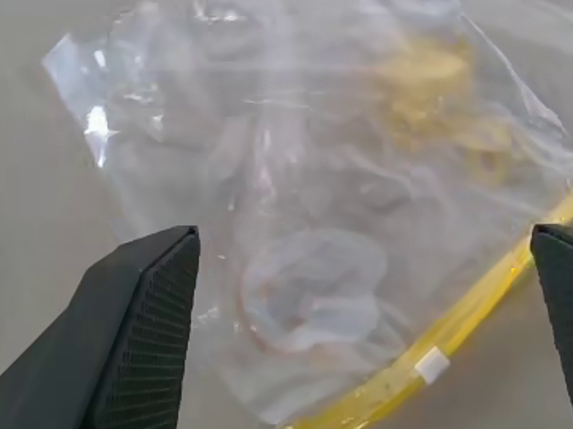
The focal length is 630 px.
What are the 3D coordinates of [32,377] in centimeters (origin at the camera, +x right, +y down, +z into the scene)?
(-2.6, 1.7, 6.6)

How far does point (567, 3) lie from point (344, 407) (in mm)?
382

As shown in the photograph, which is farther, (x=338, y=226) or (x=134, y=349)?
(x=338, y=226)

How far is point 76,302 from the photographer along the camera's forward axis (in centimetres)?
7.6

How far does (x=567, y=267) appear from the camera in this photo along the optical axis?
3.64 inches

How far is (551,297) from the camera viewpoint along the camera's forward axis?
0.099 meters

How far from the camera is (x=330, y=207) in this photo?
0.701 ft

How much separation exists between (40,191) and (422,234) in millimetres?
127

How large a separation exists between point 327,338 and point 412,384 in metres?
0.029

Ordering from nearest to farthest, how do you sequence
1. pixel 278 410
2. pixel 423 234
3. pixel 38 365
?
pixel 38 365
pixel 278 410
pixel 423 234

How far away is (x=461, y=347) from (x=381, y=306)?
0.031 metres

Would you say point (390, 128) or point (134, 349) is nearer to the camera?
point (134, 349)

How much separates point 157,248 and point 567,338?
6.2cm

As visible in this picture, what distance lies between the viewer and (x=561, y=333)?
0.096m

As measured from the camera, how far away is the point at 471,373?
19.8 cm

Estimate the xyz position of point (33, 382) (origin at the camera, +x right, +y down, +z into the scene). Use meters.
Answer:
(-0.026, 0.017, 0.065)

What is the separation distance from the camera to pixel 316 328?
0.184 m

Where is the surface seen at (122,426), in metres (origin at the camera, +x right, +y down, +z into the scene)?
(-0.017, 0.023, 0.068)

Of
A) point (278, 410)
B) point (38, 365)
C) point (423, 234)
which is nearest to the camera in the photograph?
point (38, 365)

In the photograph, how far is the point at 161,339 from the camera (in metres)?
0.081

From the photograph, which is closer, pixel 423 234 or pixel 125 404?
pixel 125 404

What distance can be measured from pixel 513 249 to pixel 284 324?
10.3cm

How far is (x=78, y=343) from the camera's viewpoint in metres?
0.069
